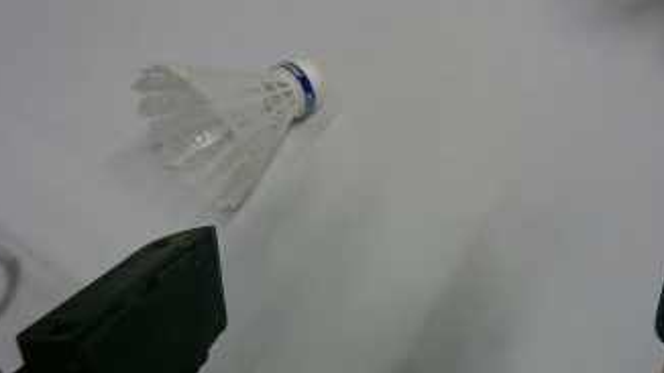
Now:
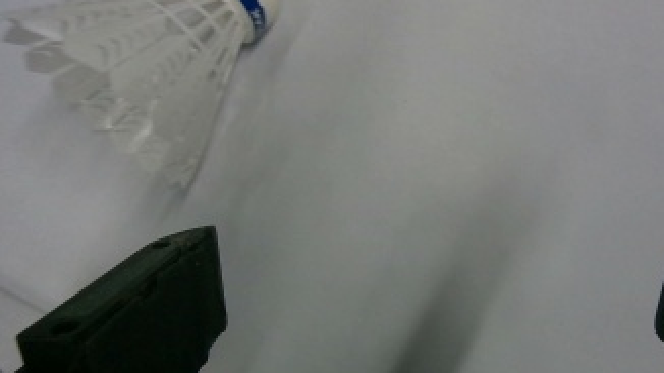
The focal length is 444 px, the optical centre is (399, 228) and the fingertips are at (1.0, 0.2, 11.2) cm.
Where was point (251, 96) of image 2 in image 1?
[294, 156]
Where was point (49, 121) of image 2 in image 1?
[134, 156]
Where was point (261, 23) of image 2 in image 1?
[311, 104]
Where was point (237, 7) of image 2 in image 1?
[297, 88]
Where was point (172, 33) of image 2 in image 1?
[249, 95]
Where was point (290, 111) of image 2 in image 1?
[323, 168]
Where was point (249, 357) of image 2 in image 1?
[254, 364]
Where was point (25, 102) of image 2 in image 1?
[121, 139]
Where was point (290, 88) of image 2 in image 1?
[325, 153]
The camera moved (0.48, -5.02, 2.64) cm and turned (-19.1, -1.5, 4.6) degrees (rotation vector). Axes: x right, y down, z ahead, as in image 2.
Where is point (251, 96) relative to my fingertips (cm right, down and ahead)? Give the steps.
Same point in image 1: (294, 156)
Lens distortion: small
With the camera's turn undone = (294, 156) rotated by (19.1, 1.5, -4.6) degrees = (282, 0)
Disparity in y = 0 - 96 = -96 px
Pixels from centre = 0 - 228 = -228 px
Depth = (focal length × move down - pixels from centre × move ahead) / disparity = (444 × (-5.02) - (-228) × 2.64) / (-96) = (-2228.88 - (-601.92)) / (-96) = -1626.96 / (-96) = 16.9 cm
Right of the camera = (x - centre x) × depth / focal length = (251 - 399) × 16.9 / 444 = -5.6 cm
Down from the camera = (y - centre y) × depth / focal length = (96 - 228) × 16.9 / 444 = -5.0 cm
Offset = (right, down, depth) - fingertips = (-5.6, -5.0, 16.9) - (1.0, 0.2, 11.2) = (-6.6, -5.2, 5.7) cm
Between the fingers? no
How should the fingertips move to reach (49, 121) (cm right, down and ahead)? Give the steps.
Same point in image 1: (134, 156)
Lens distortion: small
With the camera's turn undone = (134, 156) rotated by (19.1, 1.5, -4.6) degrees = (110, 16)
Disparity in y = 16 - 121 = -105 px
Pixels from centre = 16 - 228 = -212 px
Depth = (focal length × move down - pixels from centre × move ahead) / disparity = (444 × (-5.02) - (-212) × 2.64) / (-105) = (-2228.88 - (-559.68)) / (-105) = -1669.2 / (-105) = 15.9 cm
Right of the camera ≈ -12.7 cm
Down from the camera ≈ -3.9 cm
Offset = (right, down, depth) - fingertips = (-12.7, -3.9, 15.9) - (1.0, 0.2, 11.2) = (-13.7, -4.1, 4.7) cm
Between the fingers? no
